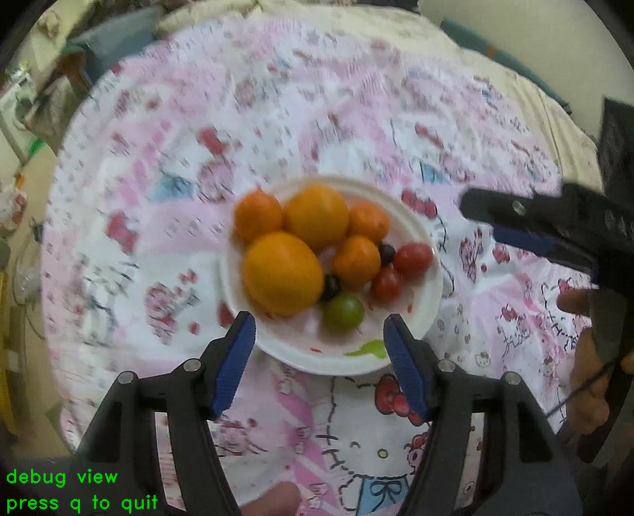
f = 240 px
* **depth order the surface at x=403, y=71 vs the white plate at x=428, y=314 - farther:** the surface at x=403, y=71
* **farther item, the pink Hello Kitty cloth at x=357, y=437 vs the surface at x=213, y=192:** the surface at x=213, y=192
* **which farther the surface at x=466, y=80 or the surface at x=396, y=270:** the surface at x=466, y=80
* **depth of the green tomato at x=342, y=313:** 188mm
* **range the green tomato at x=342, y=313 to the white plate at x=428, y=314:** 76mm
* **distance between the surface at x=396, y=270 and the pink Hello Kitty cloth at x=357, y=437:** 150mm
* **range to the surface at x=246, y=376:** 172mm
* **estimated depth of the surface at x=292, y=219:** 201mm
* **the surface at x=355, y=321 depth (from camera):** 190mm
